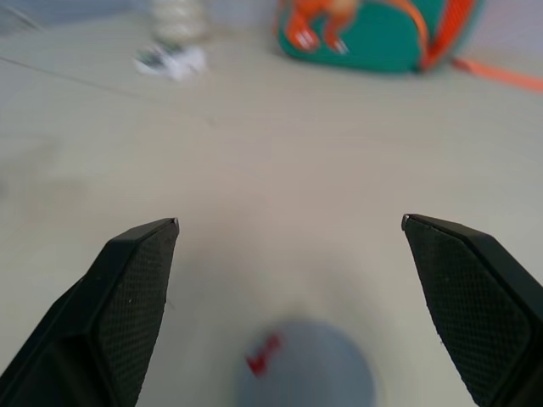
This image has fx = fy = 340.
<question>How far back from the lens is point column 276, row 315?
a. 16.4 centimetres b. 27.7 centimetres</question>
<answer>a</answer>
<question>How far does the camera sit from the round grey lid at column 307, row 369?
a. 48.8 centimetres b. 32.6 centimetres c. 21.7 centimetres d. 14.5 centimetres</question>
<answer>d</answer>
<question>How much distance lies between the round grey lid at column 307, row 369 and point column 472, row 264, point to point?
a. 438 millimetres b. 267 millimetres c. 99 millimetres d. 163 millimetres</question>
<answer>c</answer>
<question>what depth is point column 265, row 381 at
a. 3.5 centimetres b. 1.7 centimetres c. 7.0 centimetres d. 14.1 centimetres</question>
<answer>d</answer>
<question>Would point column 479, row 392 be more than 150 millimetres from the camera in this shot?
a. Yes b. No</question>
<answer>b</answer>
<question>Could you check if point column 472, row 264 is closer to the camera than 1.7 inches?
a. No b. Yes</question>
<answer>a</answer>
